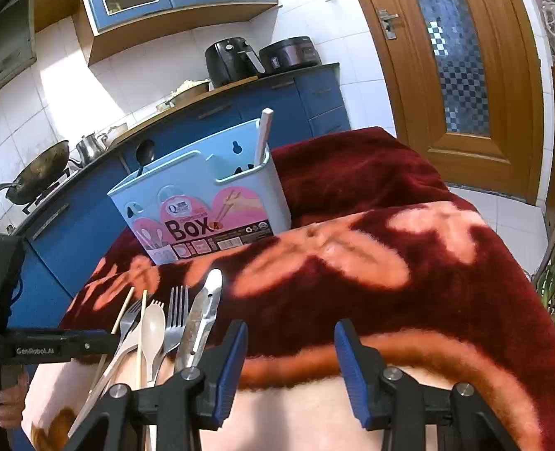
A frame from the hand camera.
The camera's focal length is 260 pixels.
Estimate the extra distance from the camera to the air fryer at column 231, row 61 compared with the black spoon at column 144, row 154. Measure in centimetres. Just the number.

73.2

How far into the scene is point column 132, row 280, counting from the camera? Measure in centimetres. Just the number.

28.5

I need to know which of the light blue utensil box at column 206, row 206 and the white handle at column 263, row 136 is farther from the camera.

light blue utensil box

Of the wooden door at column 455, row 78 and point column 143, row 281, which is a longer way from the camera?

wooden door at column 455, row 78

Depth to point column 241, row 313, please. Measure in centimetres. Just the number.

17.7

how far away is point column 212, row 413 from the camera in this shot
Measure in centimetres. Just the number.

5.8

